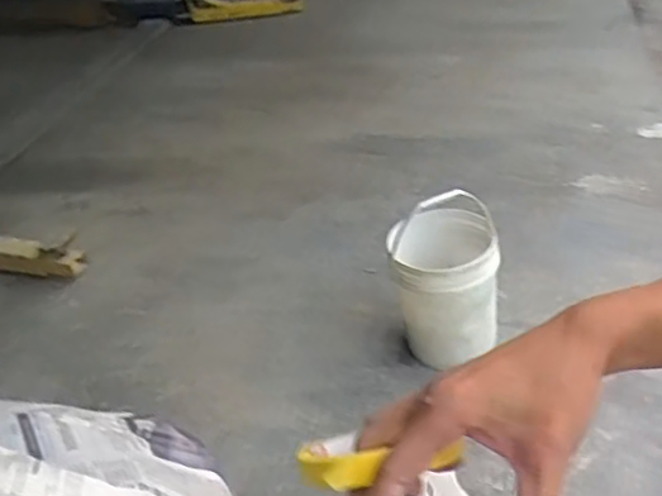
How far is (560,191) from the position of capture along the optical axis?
241.8cm

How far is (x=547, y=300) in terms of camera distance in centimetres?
212.5

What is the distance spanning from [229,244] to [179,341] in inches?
14.63

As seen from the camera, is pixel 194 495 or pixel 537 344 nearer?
pixel 537 344

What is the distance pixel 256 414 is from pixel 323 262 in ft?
2.101

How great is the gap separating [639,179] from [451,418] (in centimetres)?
248.5

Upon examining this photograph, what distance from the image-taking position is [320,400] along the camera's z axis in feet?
6.351

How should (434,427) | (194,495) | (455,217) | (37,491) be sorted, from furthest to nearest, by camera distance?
(455,217) → (194,495) → (37,491) → (434,427)

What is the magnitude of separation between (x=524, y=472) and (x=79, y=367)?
6.572 ft

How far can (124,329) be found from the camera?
226.7 cm

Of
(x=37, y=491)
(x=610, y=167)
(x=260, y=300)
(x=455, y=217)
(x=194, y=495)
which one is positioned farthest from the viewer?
(x=610, y=167)

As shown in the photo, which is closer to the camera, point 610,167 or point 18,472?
point 18,472

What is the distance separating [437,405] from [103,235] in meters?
2.321

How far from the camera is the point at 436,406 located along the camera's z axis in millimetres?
338

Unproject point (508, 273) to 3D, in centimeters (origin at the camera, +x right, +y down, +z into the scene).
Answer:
(55.9, 8.2, 215.6)

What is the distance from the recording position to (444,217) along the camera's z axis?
1880 mm

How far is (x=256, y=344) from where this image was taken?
7.229 feet

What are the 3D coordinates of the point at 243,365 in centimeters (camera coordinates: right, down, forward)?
(-24.6, 34.9, 214.4)

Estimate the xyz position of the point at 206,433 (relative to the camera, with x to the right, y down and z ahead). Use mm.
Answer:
(-318, 496, 1939)

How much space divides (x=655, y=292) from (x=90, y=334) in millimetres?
2065

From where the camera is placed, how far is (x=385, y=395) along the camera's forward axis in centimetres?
192.3

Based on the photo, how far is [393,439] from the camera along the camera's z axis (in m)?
0.365

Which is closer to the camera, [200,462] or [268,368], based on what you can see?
[200,462]
